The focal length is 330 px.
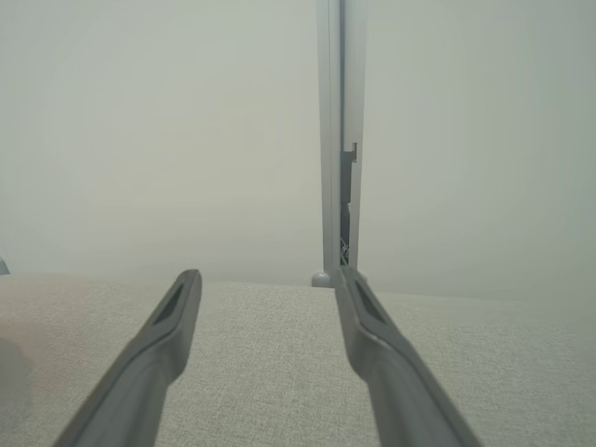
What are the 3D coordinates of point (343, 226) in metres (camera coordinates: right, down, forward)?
(0.087, 0.007, 0.669)

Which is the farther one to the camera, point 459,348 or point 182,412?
point 459,348

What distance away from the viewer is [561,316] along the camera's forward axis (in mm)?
342

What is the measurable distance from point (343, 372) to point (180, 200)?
0.546 m

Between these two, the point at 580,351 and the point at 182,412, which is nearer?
the point at 182,412

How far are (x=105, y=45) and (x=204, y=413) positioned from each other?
0.687m

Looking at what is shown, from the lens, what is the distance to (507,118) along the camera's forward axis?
0.554 metres

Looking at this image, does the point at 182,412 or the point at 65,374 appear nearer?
the point at 182,412

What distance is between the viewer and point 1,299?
0.403 meters

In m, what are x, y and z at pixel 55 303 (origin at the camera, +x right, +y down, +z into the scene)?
(-0.306, 0.101, 0.383)

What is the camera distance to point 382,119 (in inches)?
23.21

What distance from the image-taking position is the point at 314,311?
1.176ft

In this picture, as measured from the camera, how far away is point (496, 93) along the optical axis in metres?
0.547

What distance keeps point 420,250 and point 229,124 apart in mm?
427

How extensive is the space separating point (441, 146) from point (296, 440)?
0.520 m

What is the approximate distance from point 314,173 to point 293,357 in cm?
41.2

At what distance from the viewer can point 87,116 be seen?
670 mm

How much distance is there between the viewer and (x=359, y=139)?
23.92 inches

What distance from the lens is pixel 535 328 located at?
0.325m

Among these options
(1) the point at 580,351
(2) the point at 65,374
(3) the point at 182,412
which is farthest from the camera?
(1) the point at 580,351

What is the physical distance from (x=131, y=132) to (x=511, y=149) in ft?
2.257

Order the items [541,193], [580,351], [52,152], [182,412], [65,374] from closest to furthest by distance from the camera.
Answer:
[182,412] → [65,374] → [580,351] → [541,193] → [52,152]

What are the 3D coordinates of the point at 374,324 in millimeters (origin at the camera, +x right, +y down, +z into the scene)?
(18, 25, 81)
